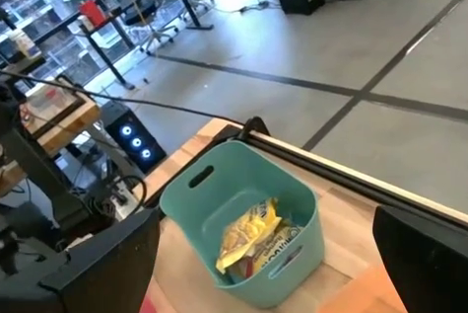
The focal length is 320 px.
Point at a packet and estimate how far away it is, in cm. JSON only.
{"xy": [248, 231], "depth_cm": 48.5}
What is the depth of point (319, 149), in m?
1.886
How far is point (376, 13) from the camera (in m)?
2.731
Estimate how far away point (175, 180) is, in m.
0.595
